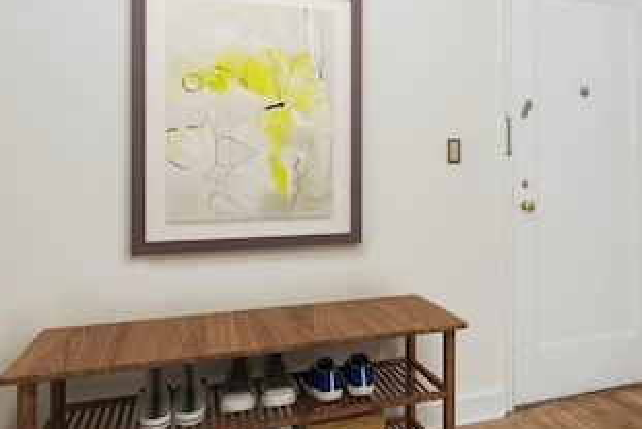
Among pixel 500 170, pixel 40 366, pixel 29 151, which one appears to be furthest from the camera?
pixel 500 170

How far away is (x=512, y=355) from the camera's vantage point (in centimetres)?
268

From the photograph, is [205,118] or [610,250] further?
[610,250]

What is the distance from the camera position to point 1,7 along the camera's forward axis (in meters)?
2.16

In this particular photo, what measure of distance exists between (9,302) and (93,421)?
1.55 ft

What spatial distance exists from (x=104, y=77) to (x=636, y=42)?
7.71 feet

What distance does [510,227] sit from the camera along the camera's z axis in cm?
264

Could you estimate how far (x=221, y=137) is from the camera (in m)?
2.30

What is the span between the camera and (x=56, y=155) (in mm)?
2226

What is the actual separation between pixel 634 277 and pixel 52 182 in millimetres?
2518

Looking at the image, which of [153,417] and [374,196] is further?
[374,196]

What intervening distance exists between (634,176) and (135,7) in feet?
7.55

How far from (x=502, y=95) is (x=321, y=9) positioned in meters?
0.87

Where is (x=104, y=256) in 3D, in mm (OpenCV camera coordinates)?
(-702, 134, 2285)

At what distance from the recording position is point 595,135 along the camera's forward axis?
273 cm

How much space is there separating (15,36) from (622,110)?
2.50m

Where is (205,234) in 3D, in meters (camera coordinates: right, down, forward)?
(-0.39, 0.06, 2.32)

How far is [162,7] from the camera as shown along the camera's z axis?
87.8 inches

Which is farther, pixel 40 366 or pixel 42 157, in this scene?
pixel 42 157

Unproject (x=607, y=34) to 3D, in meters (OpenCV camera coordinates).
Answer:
(1.39, -0.87, 2.70)

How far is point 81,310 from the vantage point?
2281 mm

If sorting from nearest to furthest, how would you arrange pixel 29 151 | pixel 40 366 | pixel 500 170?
1. pixel 40 366
2. pixel 29 151
3. pixel 500 170

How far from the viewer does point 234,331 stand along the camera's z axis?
2063 millimetres
